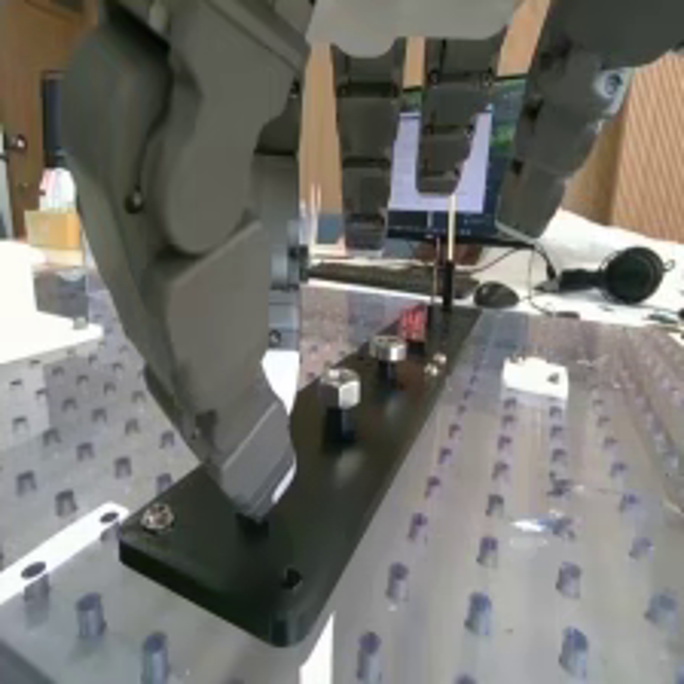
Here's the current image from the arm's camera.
Query: Work out whether the spot at column 212, row 587 or the spot at column 4, row 367 is the more distant one. Tell me briefly.
Result: the spot at column 4, row 367
Query: Work out whether the spot at column 419, row 502 or the spot at column 309, row 193 is the more distant one. Tell me briefly.
Result: the spot at column 309, row 193
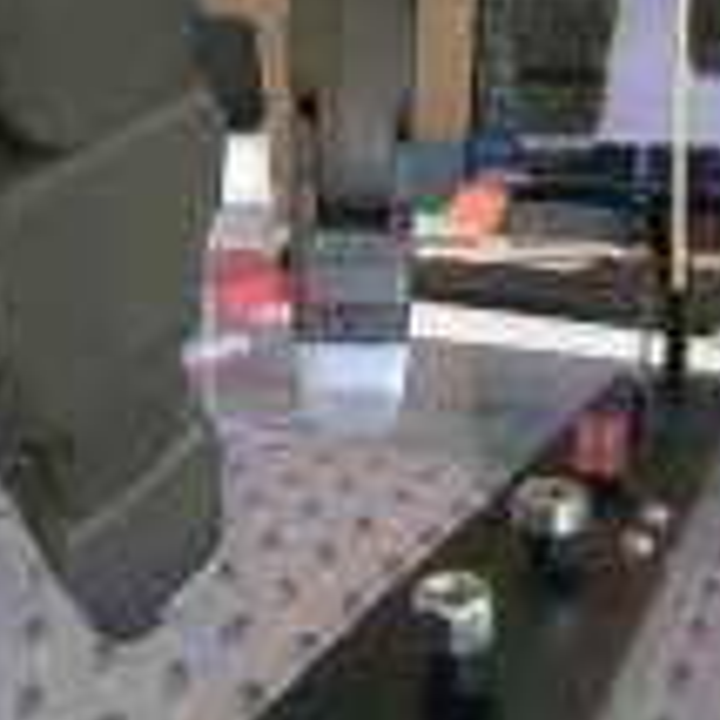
Query: Work out whether the spot at column 501, row 265 or the spot at column 514, row 299 is the more distant one. Tell me briefly.
Result: the spot at column 501, row 265
Query: Work out whether the spot at column 198, row 716 or the spot at column 279, row 534 is the more distant one. Tell me briefly.
Result: the spot at column 279, row 534
